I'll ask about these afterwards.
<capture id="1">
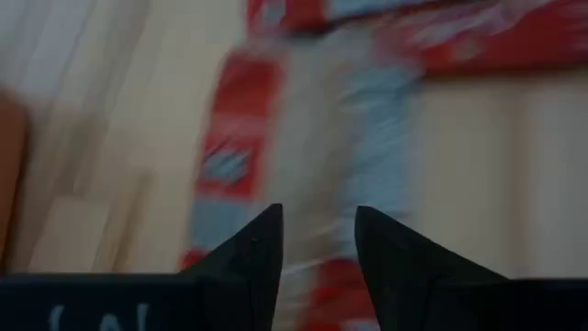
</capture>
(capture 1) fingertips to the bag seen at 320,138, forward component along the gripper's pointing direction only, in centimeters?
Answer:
5.9 cm.
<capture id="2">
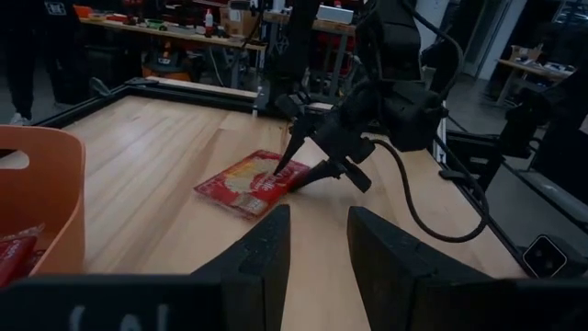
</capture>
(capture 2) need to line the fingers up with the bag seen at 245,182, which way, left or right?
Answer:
Left.
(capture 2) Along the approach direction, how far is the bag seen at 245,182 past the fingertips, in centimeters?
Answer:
30.6 cm.
